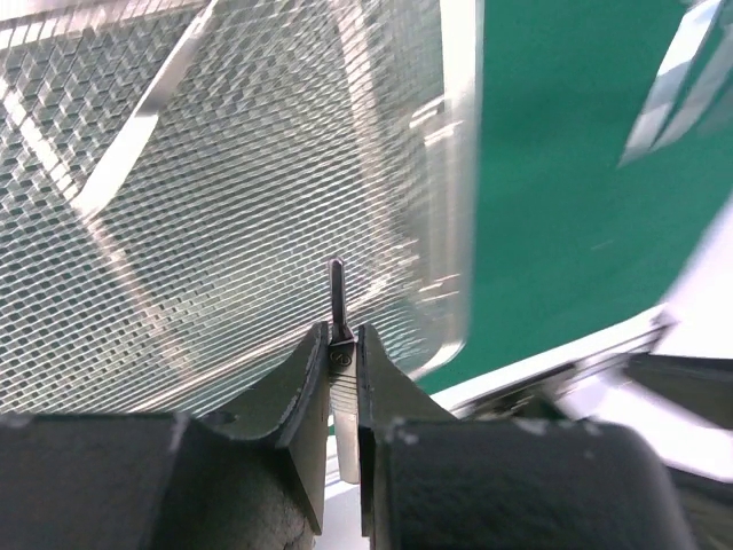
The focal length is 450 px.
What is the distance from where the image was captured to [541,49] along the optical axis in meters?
0.291

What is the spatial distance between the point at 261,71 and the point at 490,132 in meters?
0.165

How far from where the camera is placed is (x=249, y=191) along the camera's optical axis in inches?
9.74

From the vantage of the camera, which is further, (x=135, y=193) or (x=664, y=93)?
(x=664, y=93)

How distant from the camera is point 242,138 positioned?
0.230 metres

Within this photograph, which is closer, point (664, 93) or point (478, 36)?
point (478, 36)

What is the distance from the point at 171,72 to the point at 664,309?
30.33 inches

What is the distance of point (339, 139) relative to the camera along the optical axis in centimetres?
25.6

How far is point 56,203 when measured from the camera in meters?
0.205

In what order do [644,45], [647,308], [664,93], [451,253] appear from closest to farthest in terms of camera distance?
[451,253] < [644,45] < [664,93] < [647,308]

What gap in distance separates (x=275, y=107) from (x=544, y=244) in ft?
0.947

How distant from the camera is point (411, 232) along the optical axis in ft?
0.905

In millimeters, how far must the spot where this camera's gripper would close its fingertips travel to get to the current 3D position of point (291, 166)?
135

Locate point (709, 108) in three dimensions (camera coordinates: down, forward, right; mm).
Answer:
(-164, 425, 329)

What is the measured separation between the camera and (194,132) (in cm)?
21.7

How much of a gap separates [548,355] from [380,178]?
0.388 metres

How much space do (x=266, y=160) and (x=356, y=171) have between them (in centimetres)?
5.7

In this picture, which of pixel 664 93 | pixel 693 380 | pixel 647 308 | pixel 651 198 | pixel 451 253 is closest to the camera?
pixel 693 380

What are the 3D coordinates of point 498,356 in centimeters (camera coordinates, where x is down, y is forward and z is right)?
(8.5, 49.7, 14.9)

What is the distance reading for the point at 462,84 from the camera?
0.639 ft

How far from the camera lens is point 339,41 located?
225 mm

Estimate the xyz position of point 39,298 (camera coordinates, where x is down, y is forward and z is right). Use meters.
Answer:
(0.009, 0.225, -0.164)

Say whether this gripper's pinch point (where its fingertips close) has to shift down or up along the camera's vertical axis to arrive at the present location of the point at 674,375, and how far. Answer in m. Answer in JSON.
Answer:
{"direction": "down", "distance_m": 0.022}

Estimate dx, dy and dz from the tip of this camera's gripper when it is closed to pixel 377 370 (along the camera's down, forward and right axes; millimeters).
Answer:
(3, -49, 8)

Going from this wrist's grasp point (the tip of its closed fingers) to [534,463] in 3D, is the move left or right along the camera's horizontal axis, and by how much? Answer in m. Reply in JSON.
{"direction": "right", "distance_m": 0.017}

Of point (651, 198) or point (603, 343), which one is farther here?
point (603, 343)

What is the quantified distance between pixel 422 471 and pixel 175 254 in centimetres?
24.3
